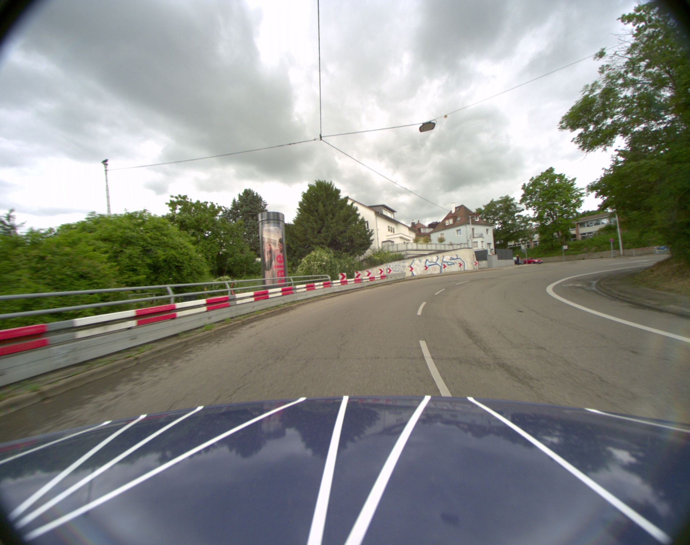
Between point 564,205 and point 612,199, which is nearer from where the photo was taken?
point 612,199

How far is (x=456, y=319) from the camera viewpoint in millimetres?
8150

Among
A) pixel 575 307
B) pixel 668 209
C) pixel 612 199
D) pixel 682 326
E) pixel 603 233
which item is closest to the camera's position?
pixel 682 326

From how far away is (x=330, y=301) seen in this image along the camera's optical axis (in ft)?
41.8

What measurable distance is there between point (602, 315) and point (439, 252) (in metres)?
27.7

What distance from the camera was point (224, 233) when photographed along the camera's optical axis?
37202 mm

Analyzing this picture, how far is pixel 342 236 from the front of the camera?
25086mm

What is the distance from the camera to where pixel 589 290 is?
527 inches

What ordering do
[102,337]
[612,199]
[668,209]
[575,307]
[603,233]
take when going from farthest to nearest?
[603,233] > [612,199] > [668,209] > [575,307] > [102,337]

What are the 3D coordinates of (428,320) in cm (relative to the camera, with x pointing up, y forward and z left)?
(-151, 818, -278)

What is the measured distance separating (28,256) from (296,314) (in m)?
7.74

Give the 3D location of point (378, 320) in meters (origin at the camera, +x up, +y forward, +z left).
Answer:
(-1.56, 8.47, -1.12)

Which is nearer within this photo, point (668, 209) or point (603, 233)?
point (668, 209)

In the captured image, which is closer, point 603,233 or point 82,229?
point 82,229

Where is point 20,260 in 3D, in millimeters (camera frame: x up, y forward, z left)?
(391, 6693, 9004)

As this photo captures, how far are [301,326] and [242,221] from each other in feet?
116

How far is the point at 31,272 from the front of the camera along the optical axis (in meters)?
6.56

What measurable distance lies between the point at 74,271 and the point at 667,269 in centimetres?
2553

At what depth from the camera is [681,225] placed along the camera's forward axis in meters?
10.2

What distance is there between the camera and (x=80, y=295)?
695 cm

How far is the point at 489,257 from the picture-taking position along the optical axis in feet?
133

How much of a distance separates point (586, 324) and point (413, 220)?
2421 inches

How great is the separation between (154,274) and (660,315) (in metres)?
20.0
